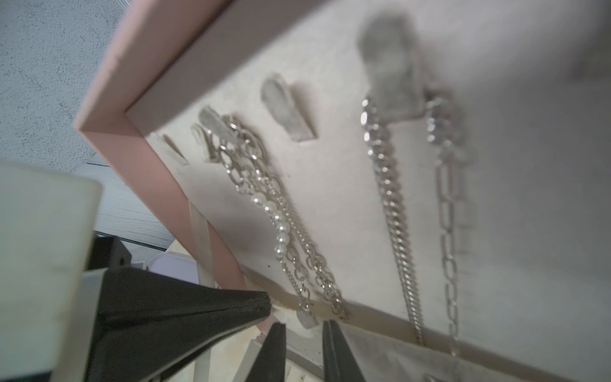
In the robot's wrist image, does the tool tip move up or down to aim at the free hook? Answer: up
